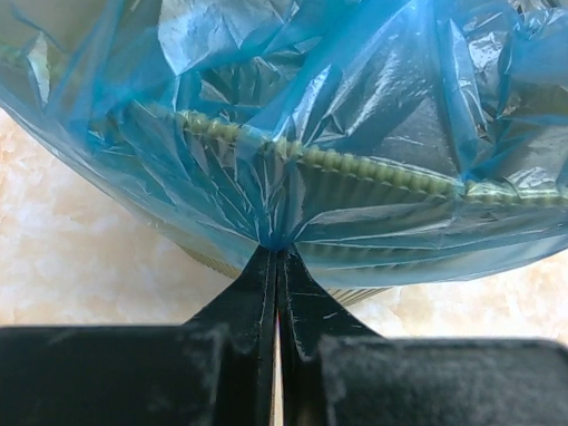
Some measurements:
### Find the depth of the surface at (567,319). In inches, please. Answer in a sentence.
The surface at (567,319) sits about 14.2 inches away.

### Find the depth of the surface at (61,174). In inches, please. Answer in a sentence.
The surface at (61,174) sits about 15.6 inches away.

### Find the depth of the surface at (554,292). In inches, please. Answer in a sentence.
The surface at (554,292) sits about 14.5 inches away.

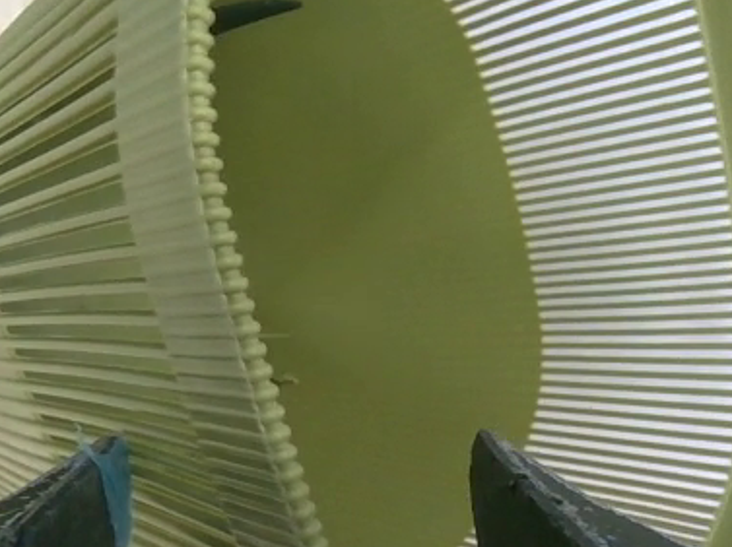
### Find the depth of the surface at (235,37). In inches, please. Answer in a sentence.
The surface at (235,37) sits about 13.2 inches away.

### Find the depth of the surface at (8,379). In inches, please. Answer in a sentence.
The surface at (8,379) sits about 6.7 inches away.

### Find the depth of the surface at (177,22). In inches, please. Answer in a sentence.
The surface at (177,22) sits about 3.6 inches away.

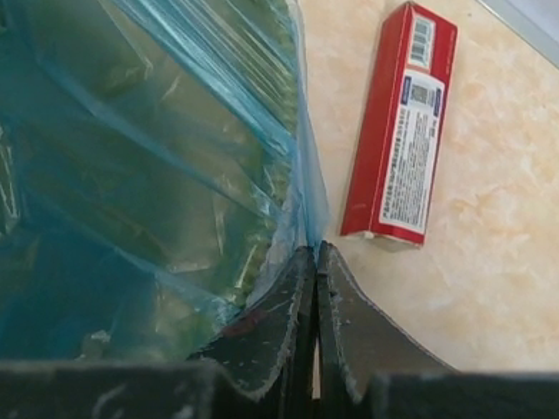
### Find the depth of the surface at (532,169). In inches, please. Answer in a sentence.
The surface at (532,169) sits about 18.7 inches away.

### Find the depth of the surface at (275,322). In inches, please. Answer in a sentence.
The surface at (275,322) sits about 3.7 inches away.

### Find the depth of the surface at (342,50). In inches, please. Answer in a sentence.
The surface at (342,50) sits about 17.6 inches away.

